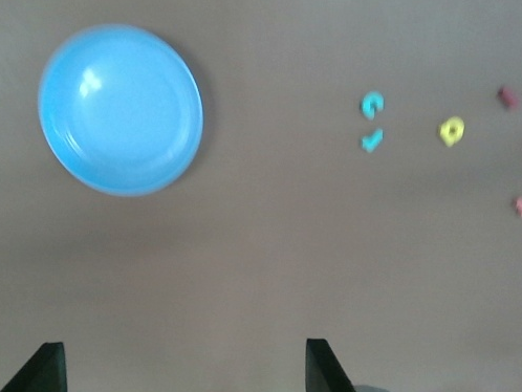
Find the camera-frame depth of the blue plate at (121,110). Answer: Approximately 50.7 centimetres.
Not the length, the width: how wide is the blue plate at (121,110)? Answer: Approximately 19.8 centimetres.
